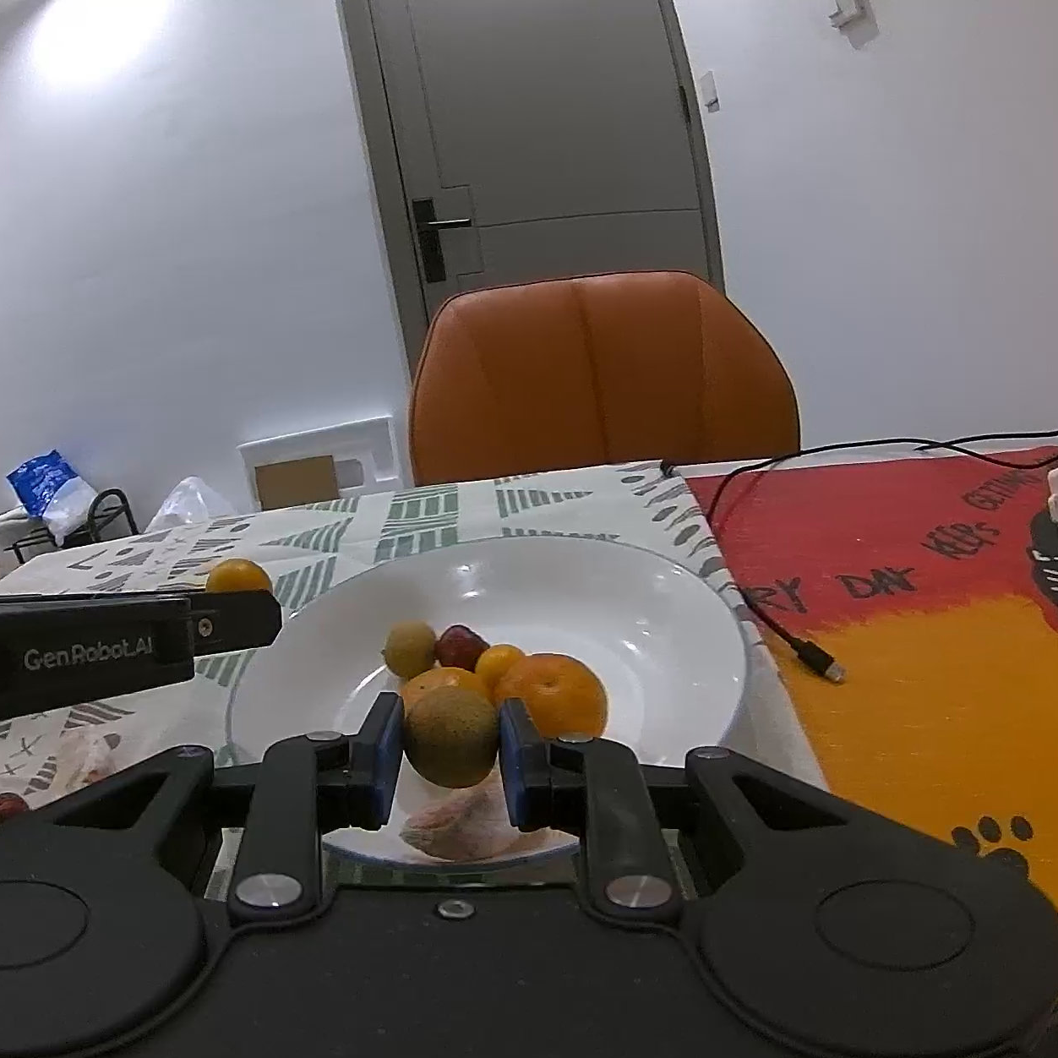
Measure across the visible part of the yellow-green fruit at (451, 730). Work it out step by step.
True size ≈ 2.1 cm
Edge pixels: (451, 687), (451, 788)
Size in pixels = 788 − 687 = 101 px
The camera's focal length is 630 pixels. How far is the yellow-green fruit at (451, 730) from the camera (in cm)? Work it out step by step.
Depth = focal length × true size / size in pixels = 630 × 2.1 / 101 = 13.1 cm
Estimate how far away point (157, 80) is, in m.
1.284
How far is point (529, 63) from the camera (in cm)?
126.6
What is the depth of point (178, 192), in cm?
144.6
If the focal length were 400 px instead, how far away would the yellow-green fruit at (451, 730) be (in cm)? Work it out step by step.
Depth = focal length × true size / size in pixels = 400 × 2.1 / 101 = 8.3 cm
